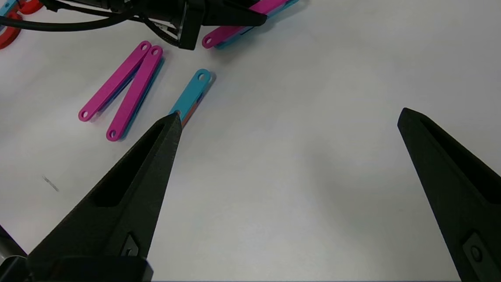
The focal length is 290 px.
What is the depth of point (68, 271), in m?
0.061
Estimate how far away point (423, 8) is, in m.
0.294
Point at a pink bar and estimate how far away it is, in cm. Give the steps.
Position in the image: (150, 63)
Edge pixels: (111, 140), (159, 46)
Apparent size = √((159 − 111)² + (140 − 46)²) = 106 px
Physical size ≈ 12.8 cm
Depth = focal length × physical size / apparent size = 290 × 12.8 / 106 = 35.0 cm
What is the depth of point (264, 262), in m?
0.253
